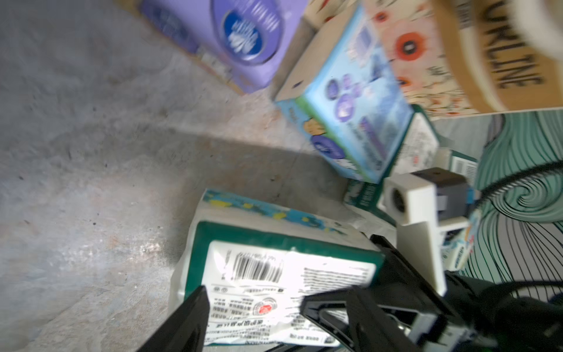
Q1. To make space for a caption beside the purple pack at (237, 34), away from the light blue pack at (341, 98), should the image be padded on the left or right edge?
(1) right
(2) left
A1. 2

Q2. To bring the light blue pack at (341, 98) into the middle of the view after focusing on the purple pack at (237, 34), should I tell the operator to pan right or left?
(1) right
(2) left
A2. 1

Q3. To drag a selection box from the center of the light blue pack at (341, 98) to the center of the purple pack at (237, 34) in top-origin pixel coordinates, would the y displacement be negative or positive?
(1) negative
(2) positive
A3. 1

